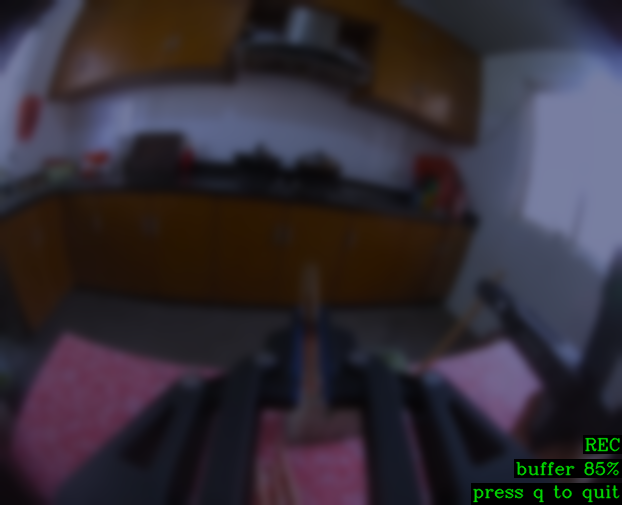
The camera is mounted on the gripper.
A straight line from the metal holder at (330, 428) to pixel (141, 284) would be 1.47 metres long.
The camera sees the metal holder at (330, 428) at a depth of 0.24 metres.
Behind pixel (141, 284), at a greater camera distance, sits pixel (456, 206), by 0.41 metres.
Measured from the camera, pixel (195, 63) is 0.95 metres away.
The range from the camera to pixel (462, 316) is 1.71 metres.
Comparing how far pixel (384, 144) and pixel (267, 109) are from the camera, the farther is pixel (384, 144).
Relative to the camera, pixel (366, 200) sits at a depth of 1.54 metres.
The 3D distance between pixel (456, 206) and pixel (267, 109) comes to 1.64 metres.
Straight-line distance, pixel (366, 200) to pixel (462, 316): 1.32 metres.
